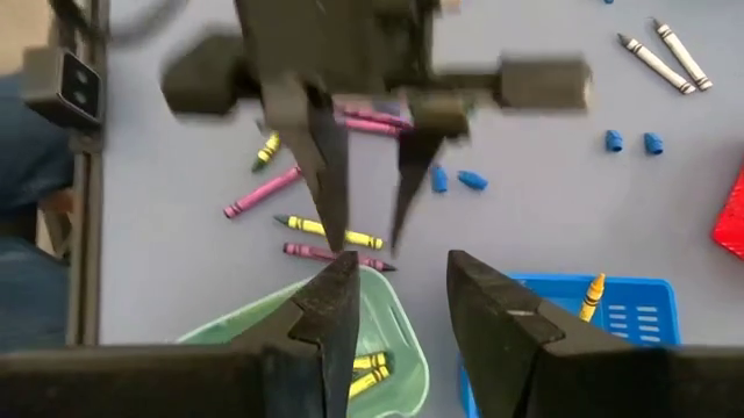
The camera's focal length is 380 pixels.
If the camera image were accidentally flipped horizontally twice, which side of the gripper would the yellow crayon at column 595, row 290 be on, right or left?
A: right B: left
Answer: A
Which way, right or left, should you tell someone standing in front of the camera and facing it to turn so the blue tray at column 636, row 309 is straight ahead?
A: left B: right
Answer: A
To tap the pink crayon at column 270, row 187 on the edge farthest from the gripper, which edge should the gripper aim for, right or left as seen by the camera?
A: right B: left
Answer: B
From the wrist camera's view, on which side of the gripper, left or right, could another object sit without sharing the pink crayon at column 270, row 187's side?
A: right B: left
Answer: A
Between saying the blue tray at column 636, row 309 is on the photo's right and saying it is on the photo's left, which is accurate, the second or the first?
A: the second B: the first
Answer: B
